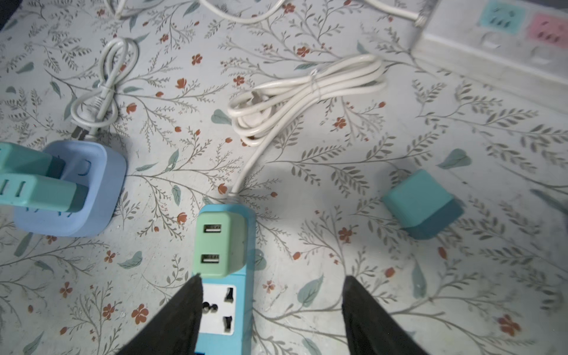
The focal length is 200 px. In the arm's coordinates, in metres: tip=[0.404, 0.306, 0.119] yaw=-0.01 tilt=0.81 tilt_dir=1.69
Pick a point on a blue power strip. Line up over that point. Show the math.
Blue power strip: pixel (239, 342)
Going straight down, the gripper lands at: (285, 266)
Offset right in the picture ≈ -0.036 m
Offset up in the picture ≈ -0.049 m
Picture right, in the arm's axes = (cos(yaw), sin(yaw)) = (cos(-0.01), sin(-0.01)) = (1.000, -0.010)
Picture up, in the arm's axes = (-sin(yaw), cos(yaw)) = (0.010, 1.000)
Move = offset right · picture right + offset up · picture up = -0.036 · (1.000, -0.010) + (-0.049) · (0.010, 1.000) = (-0.036, -0.049) m
Goal = tip + move = (0.404, 0.306) + (-0.036, -0.049) = (0.368, 0.257) m
Length of the move = √((-0.036)² + (-0.049)²) = 0.061 m
Lined up already (within 0.02 m)? 0.061 ≥ 0.02, so no
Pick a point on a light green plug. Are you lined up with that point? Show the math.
Light green plug: pixel (219, 254)
Going straight down, the gripper lands at: (285, 266)
Offset right in the picture ≈ -0.038 m
Offset up in the picture ≈ 0.013 m
Picture right, in the arm's axes = (cos(yaw), sin(yaw)) = (cos(-0.01), sin(-0.01)) = (1.000, -0.010)
Picture up, in the arm's axes = (-sin(yaw), cos(yaw)) = (0.010, 1.000)
Move = offset right · picture right + offset up · picture up = -0.038 · (1.000, -0.010) + 0.013 · (0.010, 1.000) = (-0.038, 0.013) m
Goal = tip + move = (0.404, 0.306) + (-0.038, 0.013) = (0.366, 0.319) m
Length of the move = √((-0.038)² + 0.013²) = 0.040 m
Lined up (within 0.02 m)? 0.040 ≥ 0.02, so no
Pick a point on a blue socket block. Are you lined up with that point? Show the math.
Blue socket block: pixel (501, 16)
Going straight down, the gripper lands at: (285, 266)
Offset right in the picture ≈ 0.228 m
Offset up in the picture ≈ 0.221 m
Picture right, in the arm's axes = (cos(yaw), sin(yaw)) = (cos(-0.01), sin(-0.01)) = (1.000, -0.010)
Picture up, in the arm's axes = (-sin(yaw), cos(yaw)) = (0.010, 1.000)
Move = offset right · picture right + offset up · picture up = 0.228 · (1.000, -0.010) + 0.221 · (0.010, 1.000) = (0.230, 0.219) m
Goal = tip + move = (0.404, 0.306) + (0.230, 0.219) = (0.634, 0.525) m
Length of the move = √(0.230² + 0.219²) = 0.318 m
Lined up (within 0.02 m)? 0.318 ≥ 0.02, so no
